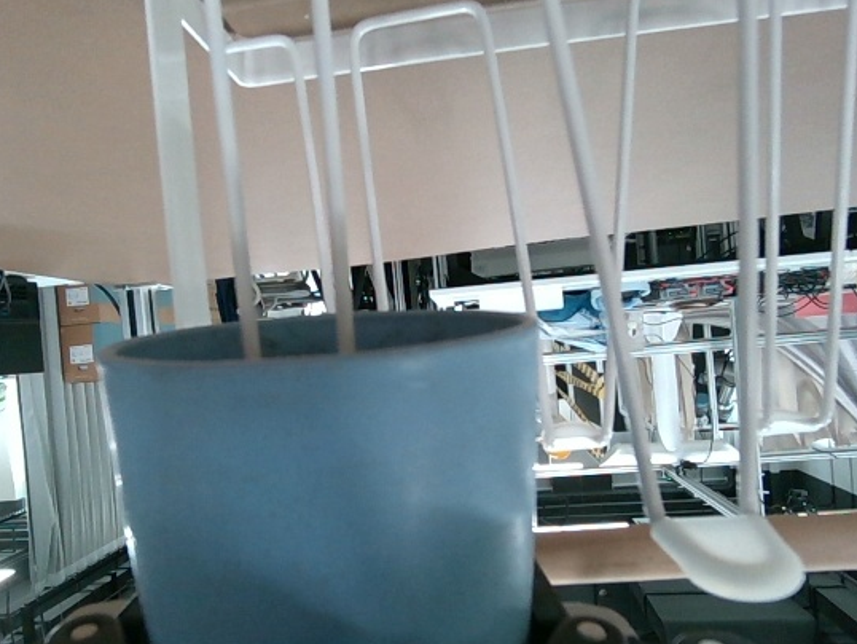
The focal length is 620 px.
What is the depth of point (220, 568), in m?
0.085
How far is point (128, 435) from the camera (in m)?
0.090
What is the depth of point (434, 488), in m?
0.085
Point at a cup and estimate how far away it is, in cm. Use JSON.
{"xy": [328, 499], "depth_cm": 8.1}
